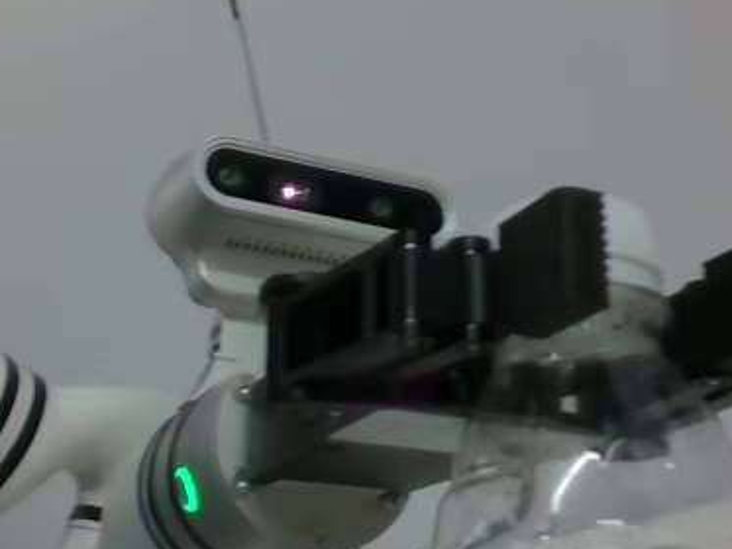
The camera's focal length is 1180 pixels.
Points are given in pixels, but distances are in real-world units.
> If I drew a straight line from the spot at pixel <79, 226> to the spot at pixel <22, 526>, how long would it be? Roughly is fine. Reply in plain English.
The distance of the spot at pixel <79, 226> from the spot at pixel <22, 526> is about 186 millimeters.
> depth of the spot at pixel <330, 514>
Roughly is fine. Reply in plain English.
The spot at pixel <330, 514> appears at a camera distance of 347 millimeters.
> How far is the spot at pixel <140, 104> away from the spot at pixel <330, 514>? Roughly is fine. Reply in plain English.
The straight-line distance between the spot at pixel <140, 104> and the spot at pixel <330, 514> is 423 millimeters.
